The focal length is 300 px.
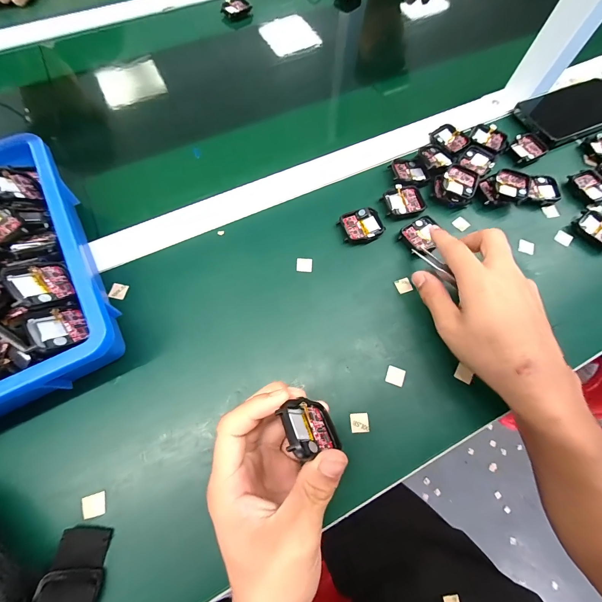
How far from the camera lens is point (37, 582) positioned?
202 mm

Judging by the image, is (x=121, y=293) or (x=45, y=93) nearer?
(x=121, y=293)

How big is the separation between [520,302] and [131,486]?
1.123 ft

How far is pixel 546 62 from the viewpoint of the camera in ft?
1.198

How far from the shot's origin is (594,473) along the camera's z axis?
0.226 meters

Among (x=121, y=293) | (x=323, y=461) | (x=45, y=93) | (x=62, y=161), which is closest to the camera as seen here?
(x=323, y=461)

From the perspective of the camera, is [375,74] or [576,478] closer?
[576,478]

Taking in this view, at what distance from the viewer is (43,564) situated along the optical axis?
209mm

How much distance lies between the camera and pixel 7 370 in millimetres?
222

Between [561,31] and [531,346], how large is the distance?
38.8cm

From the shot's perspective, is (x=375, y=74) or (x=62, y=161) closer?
(x=62, y=161)

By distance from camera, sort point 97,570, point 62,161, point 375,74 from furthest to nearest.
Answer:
1. point 375,74
2. point 62,161
3. point 97,570

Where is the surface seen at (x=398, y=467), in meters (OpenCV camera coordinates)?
(0.081, 0.139, 0.247)

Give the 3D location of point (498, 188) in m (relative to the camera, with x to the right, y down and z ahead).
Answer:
(0.228, -0.130, 0.343)

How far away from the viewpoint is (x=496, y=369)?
0.232 m

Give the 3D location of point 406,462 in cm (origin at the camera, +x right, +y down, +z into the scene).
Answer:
(8.9, 13.5, 24.8)

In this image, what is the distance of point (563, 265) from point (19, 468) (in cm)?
55.3

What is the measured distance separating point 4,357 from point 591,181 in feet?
2.019

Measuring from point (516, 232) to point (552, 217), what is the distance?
0.050 m

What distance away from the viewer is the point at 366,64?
3.576 ft

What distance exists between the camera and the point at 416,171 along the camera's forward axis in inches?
14.05

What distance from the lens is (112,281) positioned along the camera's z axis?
0.992 ft

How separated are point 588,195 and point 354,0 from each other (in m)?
0.501
